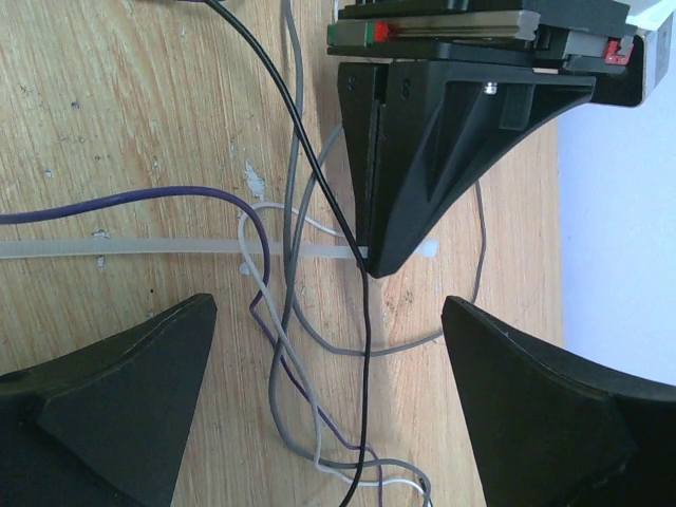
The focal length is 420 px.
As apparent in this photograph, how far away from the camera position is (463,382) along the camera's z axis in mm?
130

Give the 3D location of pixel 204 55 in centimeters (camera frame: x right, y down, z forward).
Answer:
(-5.0, -7.4, 15.2)

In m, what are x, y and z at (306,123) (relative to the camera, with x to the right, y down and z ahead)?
(-0.016, -0.061, 0.191)

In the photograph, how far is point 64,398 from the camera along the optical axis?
0.07m

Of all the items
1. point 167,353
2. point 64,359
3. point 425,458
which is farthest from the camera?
point 425,458

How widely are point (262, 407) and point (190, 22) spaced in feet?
0.50

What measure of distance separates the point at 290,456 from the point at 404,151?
0.14 meters

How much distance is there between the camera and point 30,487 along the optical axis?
64mm

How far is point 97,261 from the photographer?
127 millimetres

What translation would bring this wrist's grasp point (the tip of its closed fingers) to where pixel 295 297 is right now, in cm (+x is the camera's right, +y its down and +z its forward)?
(-1.5, 0.1, 4.1)

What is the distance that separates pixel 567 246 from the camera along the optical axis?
0.55m

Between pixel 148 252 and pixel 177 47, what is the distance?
0.07m

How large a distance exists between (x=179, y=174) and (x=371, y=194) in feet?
0.23

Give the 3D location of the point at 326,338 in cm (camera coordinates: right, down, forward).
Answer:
(-0.7, 4.1, 20.6)

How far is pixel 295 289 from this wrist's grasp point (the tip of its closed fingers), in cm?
4.4

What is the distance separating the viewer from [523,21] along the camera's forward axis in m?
0.11

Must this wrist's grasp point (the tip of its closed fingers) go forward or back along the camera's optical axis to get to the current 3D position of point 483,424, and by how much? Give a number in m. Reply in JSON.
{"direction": "back", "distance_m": 0.036}

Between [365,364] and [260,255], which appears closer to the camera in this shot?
[260,255]

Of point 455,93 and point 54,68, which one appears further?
point 455,93

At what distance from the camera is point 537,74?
14.8 cm

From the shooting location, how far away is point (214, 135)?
156 mm

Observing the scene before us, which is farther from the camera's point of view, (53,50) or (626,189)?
(626,189)

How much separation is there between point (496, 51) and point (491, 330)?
88 mm

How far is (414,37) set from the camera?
13.3cm

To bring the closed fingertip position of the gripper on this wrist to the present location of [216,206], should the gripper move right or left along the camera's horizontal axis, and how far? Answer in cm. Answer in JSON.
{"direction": "left", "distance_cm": 4.2}

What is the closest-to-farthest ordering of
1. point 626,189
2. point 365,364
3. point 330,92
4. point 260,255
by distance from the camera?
1. point 260,255
2. point 330,92
3. point 365,364
4. point 626,189

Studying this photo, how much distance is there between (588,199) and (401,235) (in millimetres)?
469
